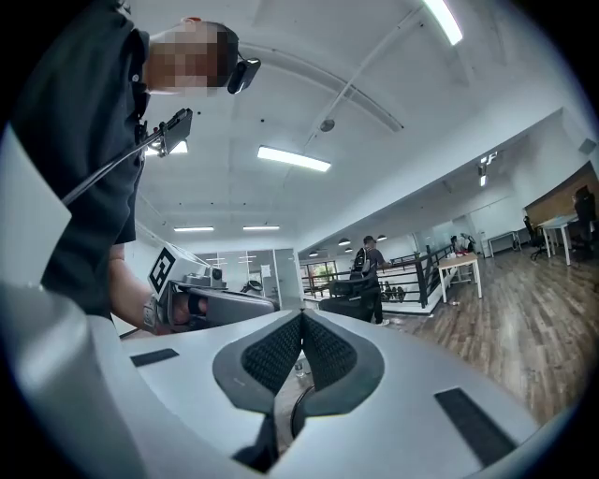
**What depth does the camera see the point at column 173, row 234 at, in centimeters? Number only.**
414

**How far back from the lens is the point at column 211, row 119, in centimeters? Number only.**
166

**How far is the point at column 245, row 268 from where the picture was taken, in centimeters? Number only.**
488

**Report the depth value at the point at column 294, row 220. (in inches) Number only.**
230

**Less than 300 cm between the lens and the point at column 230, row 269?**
nope

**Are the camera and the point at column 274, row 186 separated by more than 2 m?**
yep

